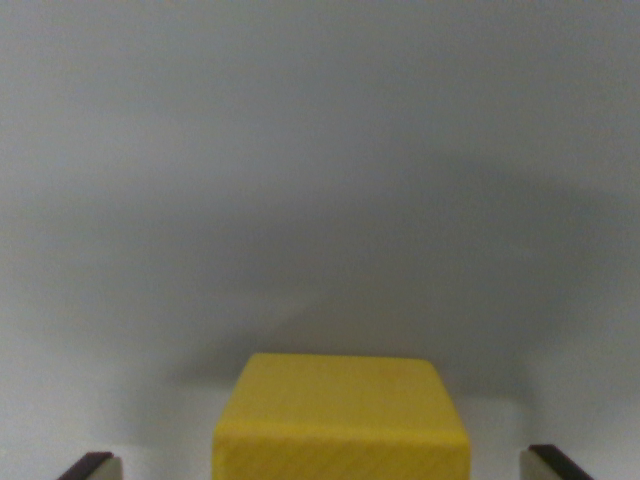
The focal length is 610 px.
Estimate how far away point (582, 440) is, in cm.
14.7
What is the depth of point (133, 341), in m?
0.147
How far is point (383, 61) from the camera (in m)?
0.137
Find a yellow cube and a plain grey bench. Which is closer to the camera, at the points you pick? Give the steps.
Yellow cube: pixel (340, 421), depth ≈ 10.8 cm
Plain grey bench: pixel (321, 180), depth ≈ 14.1 cm
Compare the depths: 10.8 < 14.1
Closer to the camera: yellow cube
